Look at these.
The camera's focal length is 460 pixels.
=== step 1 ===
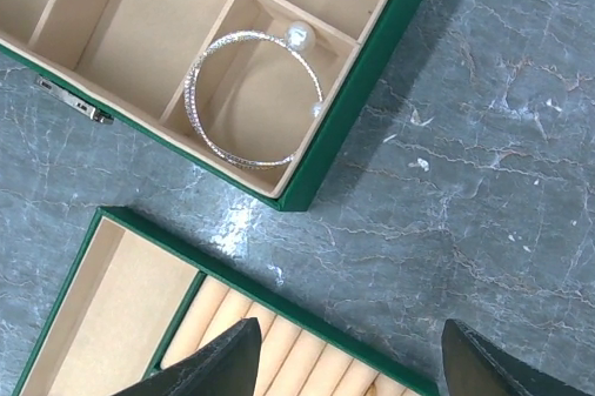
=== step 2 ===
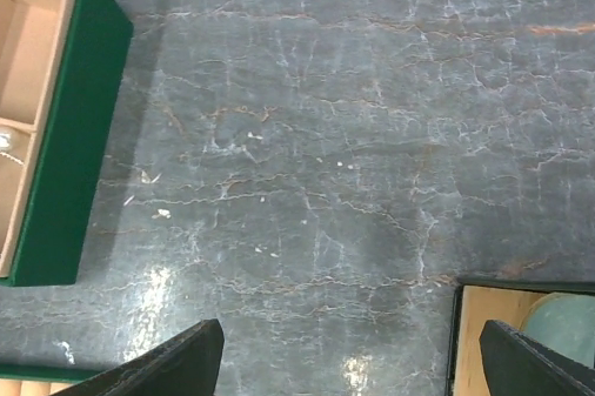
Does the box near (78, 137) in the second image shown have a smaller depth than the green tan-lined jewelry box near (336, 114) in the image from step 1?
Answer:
nope
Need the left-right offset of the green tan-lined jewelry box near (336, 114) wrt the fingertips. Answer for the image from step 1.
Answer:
left: 6 millimetres
